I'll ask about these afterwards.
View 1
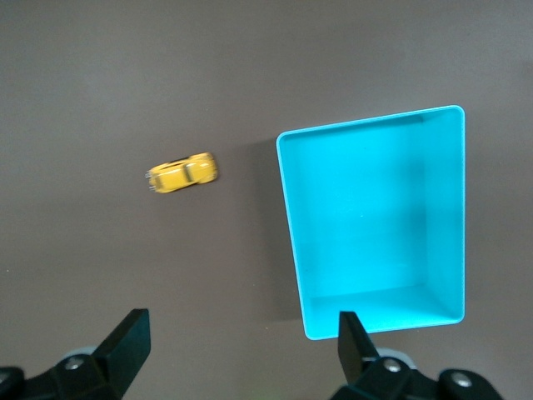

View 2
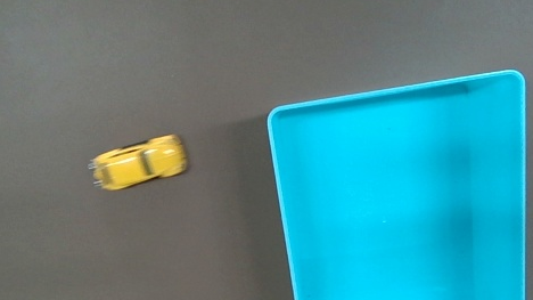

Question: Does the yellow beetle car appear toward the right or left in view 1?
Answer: left

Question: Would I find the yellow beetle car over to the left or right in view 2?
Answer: left

